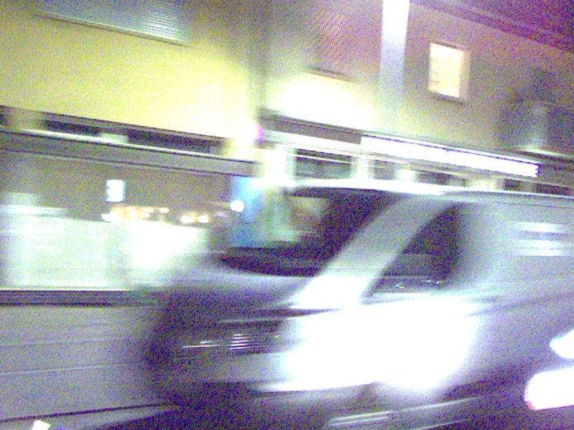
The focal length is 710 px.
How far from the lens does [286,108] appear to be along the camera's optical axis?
50.2 feet

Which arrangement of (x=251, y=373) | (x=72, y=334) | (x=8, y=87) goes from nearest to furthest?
(x=251, y=373)
(x=72, y=334)
(x=8, y=87)

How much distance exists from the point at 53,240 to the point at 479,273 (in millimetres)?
8850

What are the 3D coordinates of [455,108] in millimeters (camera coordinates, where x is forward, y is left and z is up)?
(18937, -4135, 2550)

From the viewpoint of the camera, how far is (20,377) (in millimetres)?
6225

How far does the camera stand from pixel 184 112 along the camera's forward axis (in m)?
13.6

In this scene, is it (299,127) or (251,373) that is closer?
(251,373)

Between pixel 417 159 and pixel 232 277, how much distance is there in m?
13.7

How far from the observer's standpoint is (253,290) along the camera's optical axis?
4.48m

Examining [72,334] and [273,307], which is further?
[72,334]

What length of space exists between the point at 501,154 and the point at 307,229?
47.0 feet

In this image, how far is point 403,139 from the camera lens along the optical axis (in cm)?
1731

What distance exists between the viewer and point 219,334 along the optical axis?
4465mm

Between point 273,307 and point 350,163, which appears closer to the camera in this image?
point 273,307

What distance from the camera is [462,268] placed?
5.46m

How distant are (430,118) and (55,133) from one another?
9833 mm

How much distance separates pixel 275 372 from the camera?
4252mm

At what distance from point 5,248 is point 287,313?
28.1ft

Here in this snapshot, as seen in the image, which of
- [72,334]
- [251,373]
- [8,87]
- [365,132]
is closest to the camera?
[251,373]

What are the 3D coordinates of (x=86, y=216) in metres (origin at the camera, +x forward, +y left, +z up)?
(12.69, 3.70, -0.02)

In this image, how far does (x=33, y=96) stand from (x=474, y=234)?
865cm

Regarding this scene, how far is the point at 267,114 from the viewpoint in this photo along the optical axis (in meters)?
14.6

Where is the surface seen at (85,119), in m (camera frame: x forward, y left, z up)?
(12.53, 3.66, 1.68)
